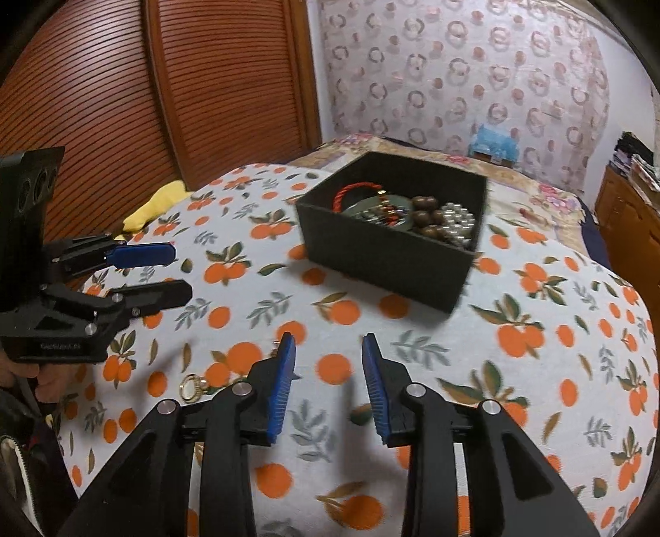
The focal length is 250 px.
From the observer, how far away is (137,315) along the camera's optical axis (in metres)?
0.112

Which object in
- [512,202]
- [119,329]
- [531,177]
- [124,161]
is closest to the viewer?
[119,329]

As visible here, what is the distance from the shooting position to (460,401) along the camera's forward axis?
4.79 inches

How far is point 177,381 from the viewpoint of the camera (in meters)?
0.148

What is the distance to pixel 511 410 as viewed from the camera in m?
0.109

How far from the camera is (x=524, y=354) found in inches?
5.17

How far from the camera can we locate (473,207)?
0.213 m

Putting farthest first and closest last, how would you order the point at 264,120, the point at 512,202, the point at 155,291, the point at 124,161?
the point at 264,120
the point at 512,202
the point at 124,161
the point at 155,291

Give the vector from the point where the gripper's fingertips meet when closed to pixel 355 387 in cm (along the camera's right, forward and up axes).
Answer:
(1.4, 0.9, -2.7)

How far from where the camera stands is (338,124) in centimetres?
200.7

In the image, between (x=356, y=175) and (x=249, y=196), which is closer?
(x=356, y=175)

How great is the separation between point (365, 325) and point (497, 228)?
184 mm

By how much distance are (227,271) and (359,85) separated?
2.155 meters

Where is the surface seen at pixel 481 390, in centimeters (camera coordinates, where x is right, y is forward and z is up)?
(9.3, 12.3, -6.8)

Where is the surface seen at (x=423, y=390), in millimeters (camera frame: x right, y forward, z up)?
(33, 78, -39)

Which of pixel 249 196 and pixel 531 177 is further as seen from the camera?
pixel 531 177

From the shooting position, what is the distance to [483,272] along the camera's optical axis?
7.36 inches

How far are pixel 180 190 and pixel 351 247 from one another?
614 millimetres

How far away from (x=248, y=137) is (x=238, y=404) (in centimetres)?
112.3

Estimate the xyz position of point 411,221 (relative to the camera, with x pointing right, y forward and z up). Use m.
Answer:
(0.065, 0.189, 0.045)

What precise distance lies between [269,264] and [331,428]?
5.77 inches

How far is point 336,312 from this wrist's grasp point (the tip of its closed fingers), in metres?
0.050

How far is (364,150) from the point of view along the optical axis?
3.900 feet

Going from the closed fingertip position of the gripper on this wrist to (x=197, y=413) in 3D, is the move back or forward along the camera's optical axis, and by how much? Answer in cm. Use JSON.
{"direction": "back", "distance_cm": 6.5}

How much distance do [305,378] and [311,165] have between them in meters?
1.015

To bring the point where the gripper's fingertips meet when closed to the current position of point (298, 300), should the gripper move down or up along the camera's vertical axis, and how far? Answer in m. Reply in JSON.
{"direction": "up", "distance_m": 0.021}

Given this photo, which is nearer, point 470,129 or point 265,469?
point 265,469
